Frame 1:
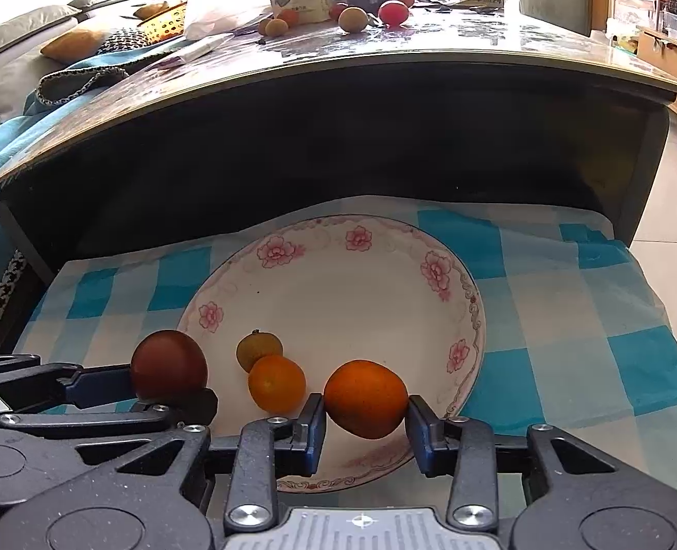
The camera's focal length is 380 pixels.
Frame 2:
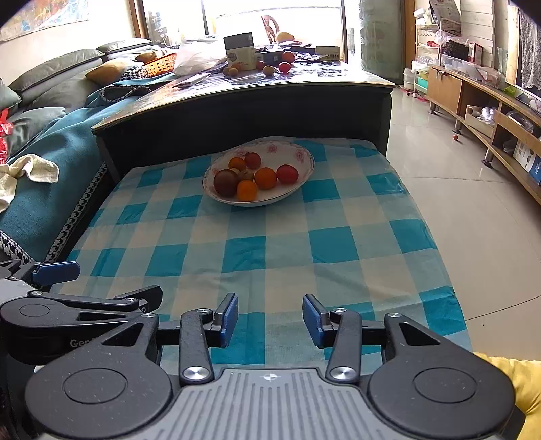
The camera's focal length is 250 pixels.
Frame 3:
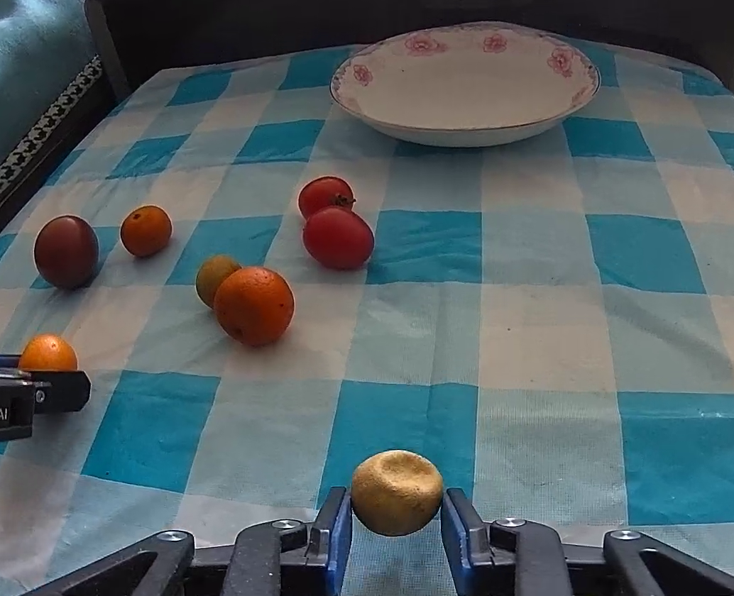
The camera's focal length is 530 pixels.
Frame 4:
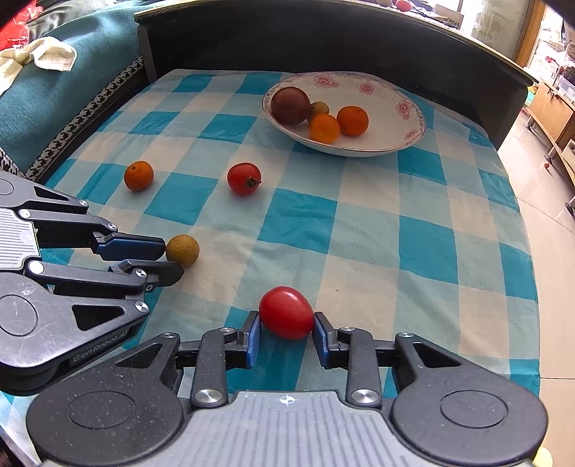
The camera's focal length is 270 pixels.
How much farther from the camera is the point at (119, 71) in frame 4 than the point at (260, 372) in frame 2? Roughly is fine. 24 centimetres
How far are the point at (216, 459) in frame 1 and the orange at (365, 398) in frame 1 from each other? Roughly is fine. approximately 5 centimetres
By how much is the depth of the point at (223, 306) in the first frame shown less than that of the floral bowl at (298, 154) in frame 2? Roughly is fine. 16 centimetres
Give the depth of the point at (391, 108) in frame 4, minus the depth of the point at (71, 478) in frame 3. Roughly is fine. 8 centimetres
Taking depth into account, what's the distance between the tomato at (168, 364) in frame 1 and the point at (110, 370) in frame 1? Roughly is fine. approximately 3 centimetres
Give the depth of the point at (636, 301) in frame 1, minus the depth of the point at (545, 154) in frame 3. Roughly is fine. -10 centimetres
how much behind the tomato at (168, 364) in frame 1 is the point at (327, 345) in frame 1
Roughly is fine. approximately 6 centimetres
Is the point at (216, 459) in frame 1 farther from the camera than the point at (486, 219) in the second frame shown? no
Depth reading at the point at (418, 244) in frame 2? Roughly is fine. approximately 27 centimetres
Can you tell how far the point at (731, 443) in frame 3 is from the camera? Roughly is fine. approximately 16 centimetres
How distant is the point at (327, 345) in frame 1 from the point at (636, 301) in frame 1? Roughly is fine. approximately 20 centimetres
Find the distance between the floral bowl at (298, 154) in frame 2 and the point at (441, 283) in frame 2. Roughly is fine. approximately 29 centimetres
